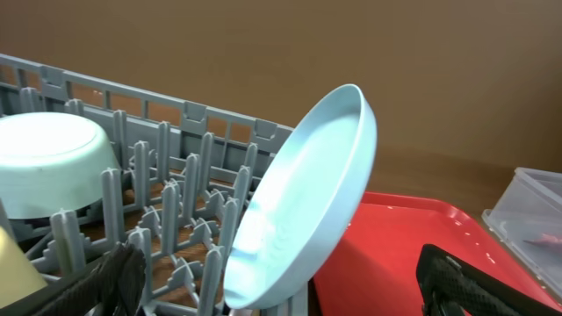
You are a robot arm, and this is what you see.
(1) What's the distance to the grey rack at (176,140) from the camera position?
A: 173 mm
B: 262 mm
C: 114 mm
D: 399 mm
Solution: D
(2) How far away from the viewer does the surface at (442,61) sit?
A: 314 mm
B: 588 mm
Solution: B
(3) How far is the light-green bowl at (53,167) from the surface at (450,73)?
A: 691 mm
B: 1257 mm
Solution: A
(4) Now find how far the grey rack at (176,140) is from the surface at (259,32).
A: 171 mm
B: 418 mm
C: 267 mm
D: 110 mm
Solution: C
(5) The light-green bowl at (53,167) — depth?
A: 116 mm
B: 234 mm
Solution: B
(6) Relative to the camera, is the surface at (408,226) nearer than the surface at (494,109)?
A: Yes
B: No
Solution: A
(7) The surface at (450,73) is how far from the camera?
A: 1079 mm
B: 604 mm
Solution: B
